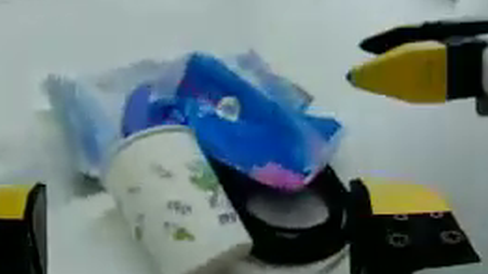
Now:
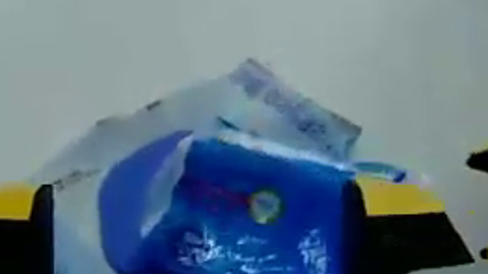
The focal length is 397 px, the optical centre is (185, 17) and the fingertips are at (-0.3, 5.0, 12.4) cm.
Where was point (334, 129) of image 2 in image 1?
[294, 94]
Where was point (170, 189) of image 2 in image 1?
[172, 89]
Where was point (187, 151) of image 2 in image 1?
[188, 61]
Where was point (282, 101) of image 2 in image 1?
[264, 74]
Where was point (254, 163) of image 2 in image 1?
[228, 78]
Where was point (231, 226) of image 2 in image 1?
[205, 113]
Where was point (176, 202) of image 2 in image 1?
[174, 94]
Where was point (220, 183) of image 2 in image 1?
[203, 87]
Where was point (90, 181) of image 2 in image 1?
[122, 89]
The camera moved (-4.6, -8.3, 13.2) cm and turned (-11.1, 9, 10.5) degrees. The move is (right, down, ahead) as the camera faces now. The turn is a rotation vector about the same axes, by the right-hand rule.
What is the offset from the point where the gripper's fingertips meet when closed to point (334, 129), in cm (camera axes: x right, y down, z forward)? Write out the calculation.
Same point in image 1: (294, 94)
Lens distortion: large, but it has little effect on this depth
Corrected for the turn = (294, 94) rotated by (11.1, -9, -10.5) degrees = (233, 1)
Shift in y = 1 - 129 = -128 px
Pixels from centre = 1 - 17 = -16 px
Depth = (focal length * move down - pixels from centre * move ahead) / shift = (397 * (-8.3) - (-16) * 13.2) / (-128) = (-3295.1 - (-211.2)) / (-128) = -3083.9 / (-128) = 24.1 cm
Right of the camera ~ 9.8 cm
Down from the camera ~ 7.4 cm
Offset = (right, down, depth) - fingertips = (9.8, 7.4, 24.1) - (-0.3, 5.0, 12.4) = (10.1, 2.4, 11.7) cm
Between the fingers? no
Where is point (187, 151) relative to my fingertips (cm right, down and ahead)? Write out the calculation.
Same point in image 1: (188, 61)
Lens distortion: small
Corrected for the turn = (188, 61) rotated by (11.1, -9, -10.5) degrees = (126, -11)
Shift in y = -11 - 151 = -162 px
Pixels from centre = -11 - 17 = -28 px
Depth = (focal length * move down - pixels from centre * move ahead) / shift = (397 * (-8.3) - (-28) * 13.2) / (-162) = (-3295.1 - (-369.6)) / (-162) = -2925.5 / (-162) = 18.1 cm
Right of the camera ~ 0.1 cm
Down from the camera ~ 6.4 cm
Offset = (right, down, depth) - fingertips = (0.1, 6.4, 18.1) - (-0.3, 5.0, 12.4) = (0.4, 1.4, 5.7) cm
Between the fingers? no
